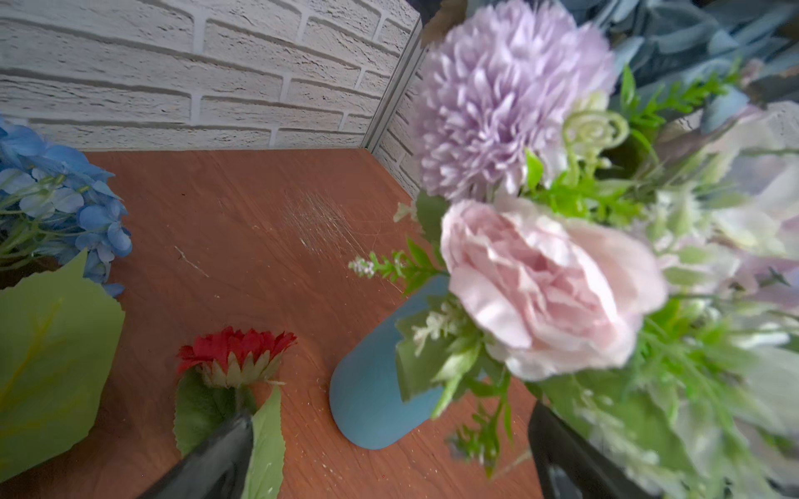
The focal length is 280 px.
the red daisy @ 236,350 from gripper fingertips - 0.185 m
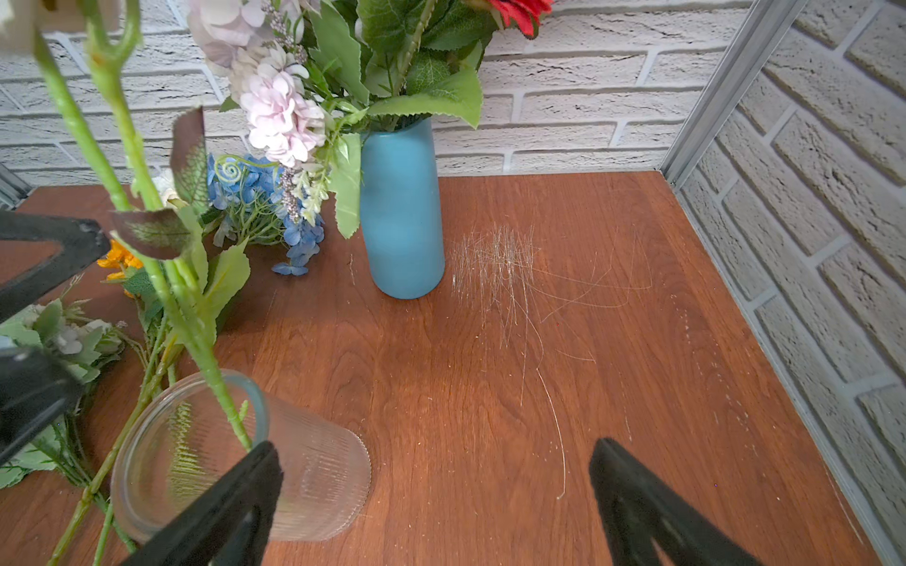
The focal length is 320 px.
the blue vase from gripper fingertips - 0.233 m
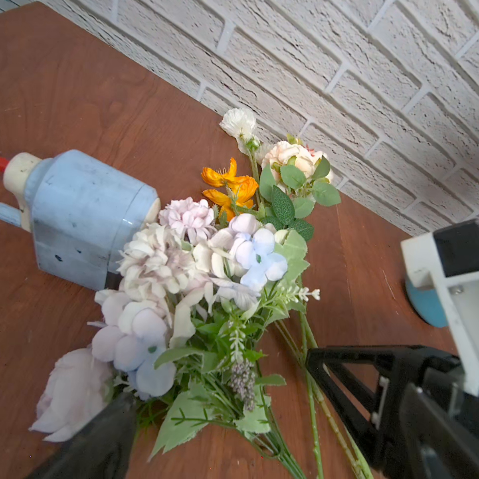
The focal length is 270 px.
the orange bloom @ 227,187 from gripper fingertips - 0.268 m
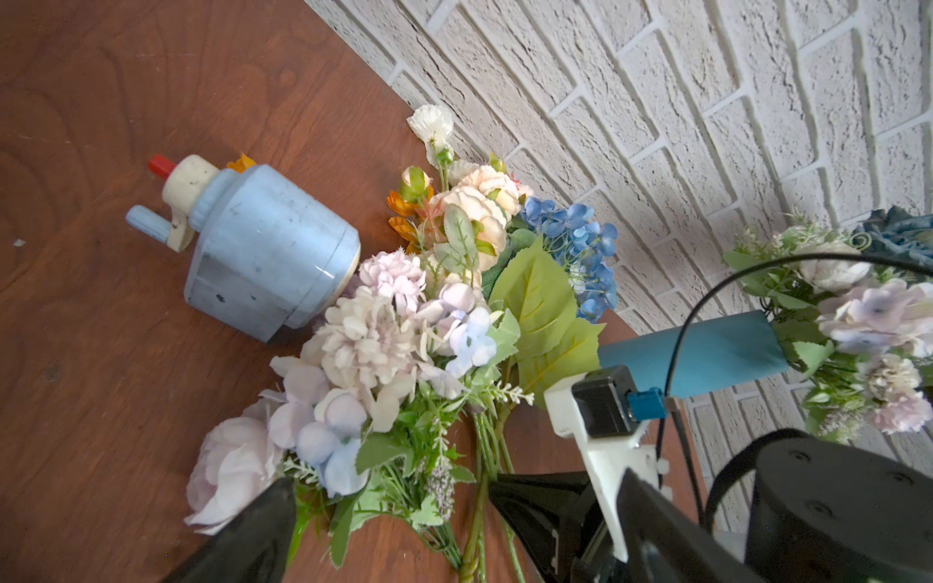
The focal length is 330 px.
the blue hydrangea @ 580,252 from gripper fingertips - 0.377 m
